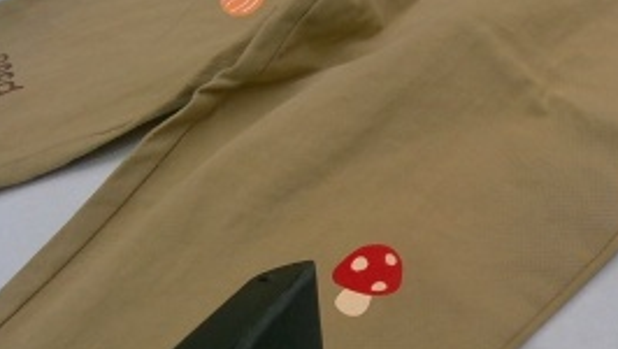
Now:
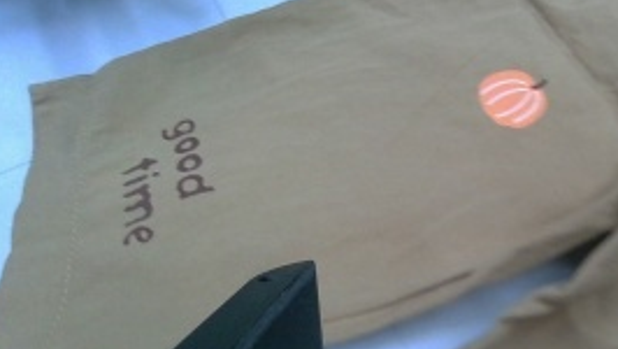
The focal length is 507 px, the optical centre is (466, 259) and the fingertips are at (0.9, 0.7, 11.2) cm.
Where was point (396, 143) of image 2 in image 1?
[160, 39]
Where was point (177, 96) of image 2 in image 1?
out of view
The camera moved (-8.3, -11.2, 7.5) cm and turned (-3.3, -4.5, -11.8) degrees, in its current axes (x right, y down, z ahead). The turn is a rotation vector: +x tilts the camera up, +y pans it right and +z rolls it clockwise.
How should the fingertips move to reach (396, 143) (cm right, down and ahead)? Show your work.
Same point in image 1: (160, 39)
Lens distortion: small
Without the rotation = (160, 39) rotated by (3.3, 4.5, 11.8) degrees = (256, -41)
Parallax in y = -41 - 143 = -184 px
Pixels from centre = -41 - 259 = -300 px
Depth = (focal length * move down - pixels from centre * move ahead) / parallax = (507 * (-11.2) - (-300) * 7.5) / (-184) = (-5678.4 - (-2250)) / (-184) = -3428.4 / (-184) = 18.6 cm
Right of the camera = (x - centre x) * depth / focal length = (396 - 466) * 18.6 / 507 = -2.6 cm
Down from the camera = (y - centre y) * depth / focal length = (143 - 259) * 18.6 / 507 = -4.3 cm
From the fingertips = (right, down, depth) - fingertips = (-2.6, -4.3, 18.6) - (0.9, 0.7, 11.2) = (-3.5, -5.0, 7.4) cm
Would closing now pinch that exact spot? no
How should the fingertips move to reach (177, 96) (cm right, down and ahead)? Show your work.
Same point in image 1: out of view, so can't triangulate
Depth: about 20.0 cm
Right of the camera = (x - centre x) * depth / focal length = (177 - 466) * 20.0 / 507 = -11.4 cm
Down from the camera = (y - centre y) * depth / focal length = (96 - 259) * 20.0 / 507 = -6.4 cm
From the fingertips = (right, down, depth) - fingertips = (-11.4, -6.4, 20.0) - (0.9, 0.7, 11.2) = (-12.3, -7.1, 8.8) cm
Would closing now pinch that exact spot? no
